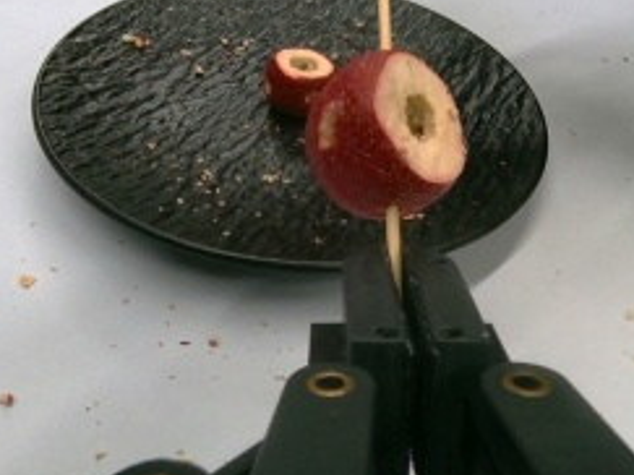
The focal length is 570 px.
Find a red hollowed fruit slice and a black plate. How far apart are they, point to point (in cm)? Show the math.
Red hollowed fruit slice: at (384, 129), depth ≈ 8.3 cm
Black plate: at (165, 139), depth ≈ 22.0 cm
Offset in the image plane ≈ 7.9 cm
Depth offset = 22.0 − 8.3 = 13.7 cm
Distance = √(offset in the image plane² + depth offset²) = √(7.9² + 13.7²) = 15.8 cm
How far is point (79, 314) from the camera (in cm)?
17.6
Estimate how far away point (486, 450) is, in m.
0.07
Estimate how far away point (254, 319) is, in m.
0.18
